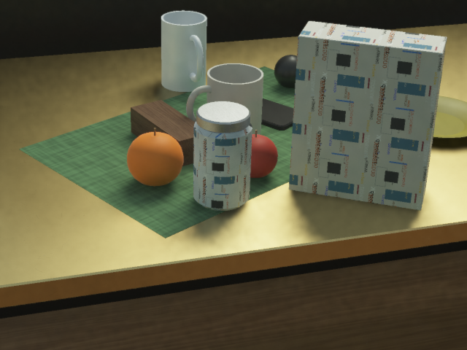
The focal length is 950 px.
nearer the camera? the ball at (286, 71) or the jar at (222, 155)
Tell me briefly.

The jar.

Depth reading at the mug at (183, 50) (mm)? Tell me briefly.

1488mm, roughly.

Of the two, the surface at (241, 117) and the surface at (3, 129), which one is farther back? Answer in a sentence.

The surface at (3, 129) is the farther one.

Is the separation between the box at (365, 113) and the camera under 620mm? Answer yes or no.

No.

